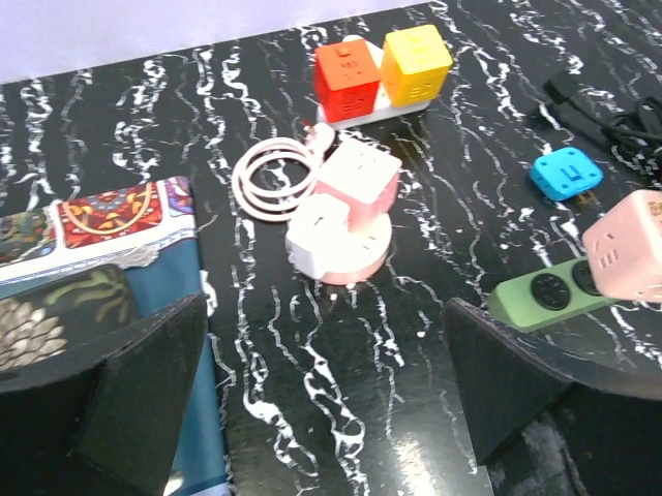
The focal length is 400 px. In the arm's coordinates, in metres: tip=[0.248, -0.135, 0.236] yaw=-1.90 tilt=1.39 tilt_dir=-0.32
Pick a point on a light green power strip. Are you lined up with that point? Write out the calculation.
Light green power strip: at (545, 297)
Going straight down, the gripper lands at: (332, 406)
Gap right in the picture ≈ 0.192 m
Gap up in the picture ≈ 0.089 m
Picture right, in the arm's axes = (cos(yaw), sin(yaw)) = (cos(-1.90), sin(-1.90)) = (-0.323, -0.946)
Picture up, in the arm's axes = (-sin(yaw), cos(yaw)) = (0.946, -0.323)
Move = gap right × picture right + gap up × picture up = 0.192 × (-0.323, -0.946) + 0.089 × (0.946, -0.323) = (0.022, -0.210) m
New position = tip + move = (0.248, -0.135) + (0.022, -0.210) = (0.270, -0.345) m
Length of the move = √(0.022² + (-0.210)²) = 0.211 m
Lined up (within 0.02 m)? 0.211 ≥ 0.02, so no
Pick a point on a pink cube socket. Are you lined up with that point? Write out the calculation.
Pink cube socket: at (624, 242)
Going straight down, the gripper lands at: (332, 406)
Gap right in the picture ≈ 0.193 m
Gap up in the picture ≈ 0.081 m
Picture right, in the arm's axes = (cos(yaw), sin(yaw)) = (cos(-1.90), sin(-1.90)) = (-0.323, -0.946)
Picture up, in the arm's axes = (-sin(yaw), cos(yaw)) = (0.946, -0.323)
Move = gap right × picture right + gap up × picture up = 0.193 × (-0.323, -0.946) + 0.081 × (0.946, -0.323) = (0.014, -0.209) m
New position = tip + move = (0.248, -0.135) + (0.014, -0.209) = (0.262, -0.344) m
Length of the move = √(0.014² + (-0.209)²) = 0.209 m
Lined up (within 0.02 m)? 0.209 ≥ 0.02, so no
